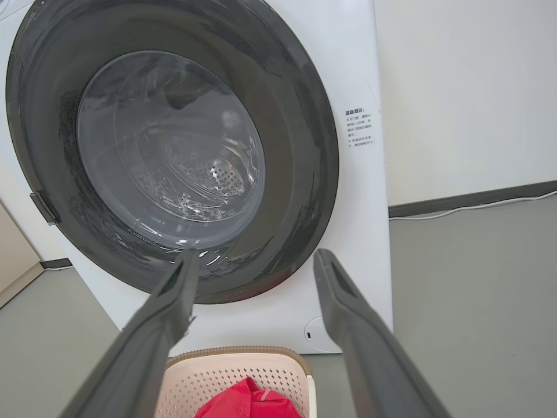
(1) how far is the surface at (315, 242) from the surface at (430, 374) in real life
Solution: 32.8 cm
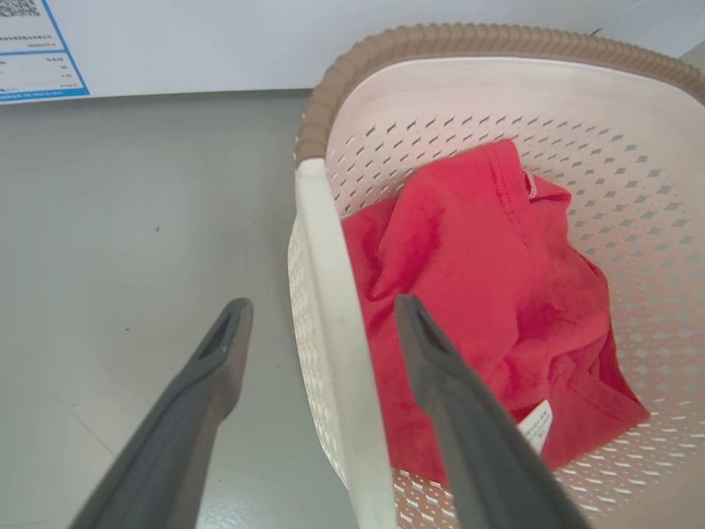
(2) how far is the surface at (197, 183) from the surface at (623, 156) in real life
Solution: 25.6 cm
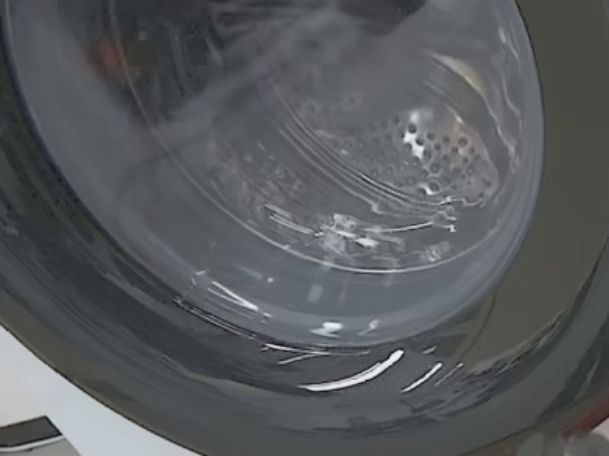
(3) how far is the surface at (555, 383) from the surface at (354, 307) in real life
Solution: 14.2 cm
